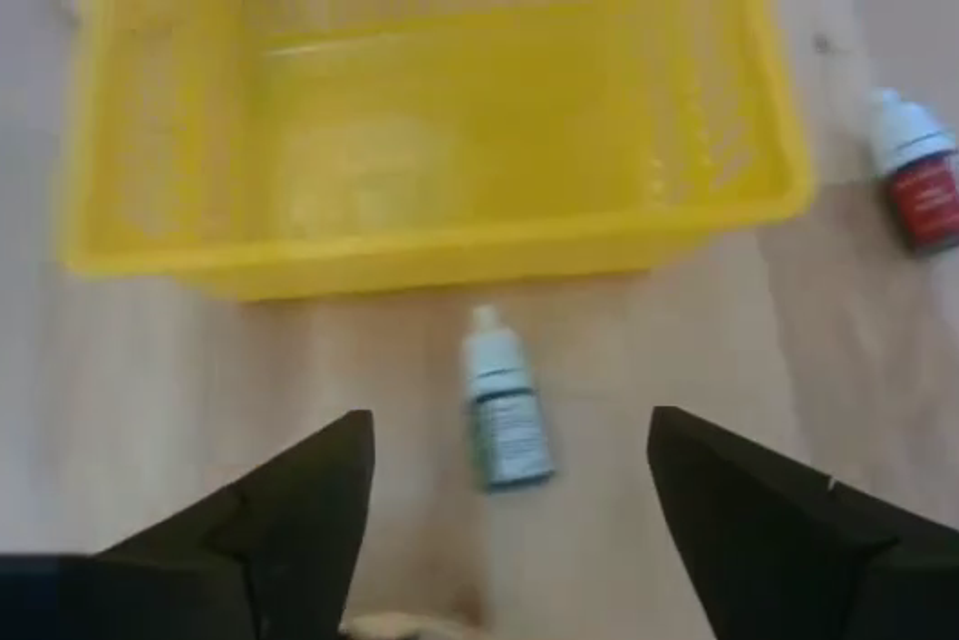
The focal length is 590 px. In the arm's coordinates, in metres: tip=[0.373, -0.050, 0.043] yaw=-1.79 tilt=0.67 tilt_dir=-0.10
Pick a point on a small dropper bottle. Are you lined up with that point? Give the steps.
Small dropper bottle: pixel (506, 403)
Going straight down, the gripper lands at: (523, 460)
Offset right in the picture ~ -0.003 m
Offset up in the picture ~ 0.016 m
Picture right, in the arm's axes = (cos(yaw), sin(yaw)) = (cos(-1.79), sin(-1.79)) = (-0.217, -0.976)
Picture up, in the arm's axes = (-sin(yaw), cos(yaw)) = (0.976, -0.217)
Move = offset right * picture right + offset up * picture up = -0.003 * (-0.217, -0.976) + 0.016 * (0.976, -0.217) = (0.016, -0.001) m
Target = tip + move = (0.373, -0.050) + (0.016, -0.001) = (0.389, -0.051) m
Distance to move = sqrt(0.016**2 + (-0.001)**2) = 0.016 m
Lined up (within 0.02 m)? 0.016 < 0.02, so yes
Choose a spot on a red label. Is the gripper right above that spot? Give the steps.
Red label: pixel (930, 178)
Going straight down, the gripper lands at: (523, 460)
Offset right in the picture ~ 0.111 m
Offset up in the picture ~ 0.072 m
Picture right, in the arm's axes = (cos(yaw), sin(yaw)) = (cos(-1.79), sin(-1.79)) = (-0.217, -0.976)
Picture up, in the arm's axes = (-sin(yaw), cos(yaw)) = (0.976, -0.217)
Move = offset right * picture right + offset up * picture up = 0.111 * (-0.217, -0.976) + 0.072 * (0.976, -0.217) = (0.046, -0.124) m
Target = tip + move = (0.373, -0.050) + (0.046, -0.124) = (0.419, -0.174) m
Distance to move = sqrt(0.046**2 + (-0.124)**2) = 0.132 m
Lined up (within 0.02 m)? 0.132 >= 0.02, so no
